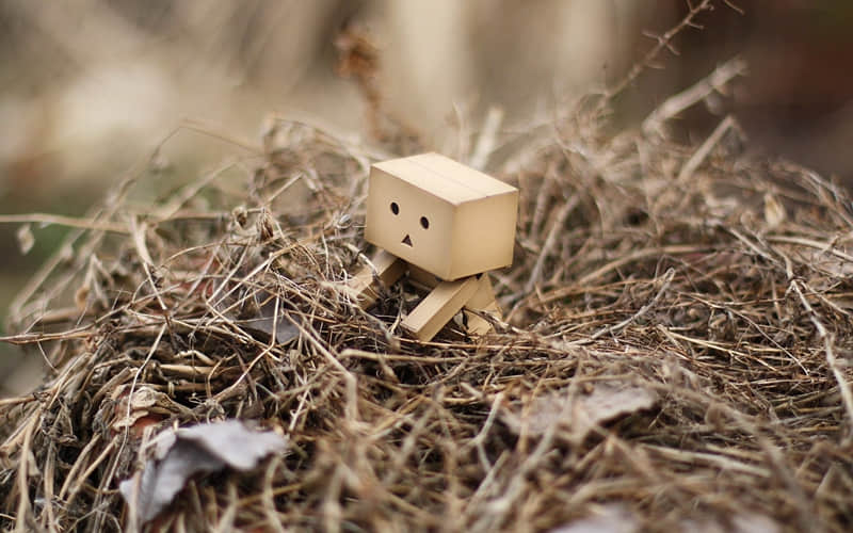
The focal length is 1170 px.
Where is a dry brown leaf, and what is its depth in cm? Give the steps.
Pixel: (579, 409)
Edges: (505, 422), (656, 394)
Span in pixels = √((656 − 505)² + (422 − 394)²) = 154 px
Actual span ≈ 4.5 cm
Depth = focal length × actual span ÷ span in pixels = 1170 × 4.5 ÷ 154 = 34.2 cm
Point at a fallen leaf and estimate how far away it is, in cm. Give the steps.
Pixel: (195, 461)
Edges: (123, 493), (276, 433)
Span in pixels = √((276 − 123)² + (493 − 433)²) = 164 px
Actual span ≈ 4.8 cm
Depth = focal length × actual span ÷ span in pixels = 1170 × 4.8 ÷ 164 = 34.2 cm
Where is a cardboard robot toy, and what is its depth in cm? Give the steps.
Pixel: (437, 239)
Edges: (427, 154), (446, 322)
Span in pixels = √((446 − 427)² + (322 − 154)²) = 169 px
Actual span ≈ 5.8 cm
Depth = focal length × actual span ÷ span in pixels = 1170 × 5.8 ÷ 169 = 40.2 cm
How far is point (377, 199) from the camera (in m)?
0.41
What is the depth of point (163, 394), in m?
0.38
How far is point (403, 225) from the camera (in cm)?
40.5
